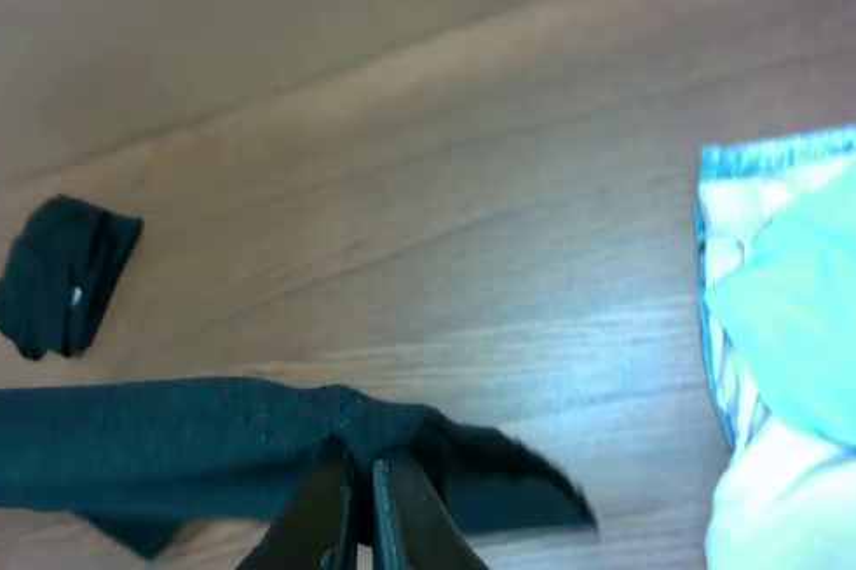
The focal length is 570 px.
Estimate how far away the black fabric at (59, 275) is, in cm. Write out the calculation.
Real size ≈ 23.6 cm
Edges: (24, 357), (91, 203)
Size in pixels = √((91 − 24)² + (357 − 203)²) = 168 px
Depth = focal length × real size / size in pixels = 570 × 23.6 / 168 = 80.1 cm
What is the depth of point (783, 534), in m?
0.380
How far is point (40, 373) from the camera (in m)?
0.794
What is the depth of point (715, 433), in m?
0.444
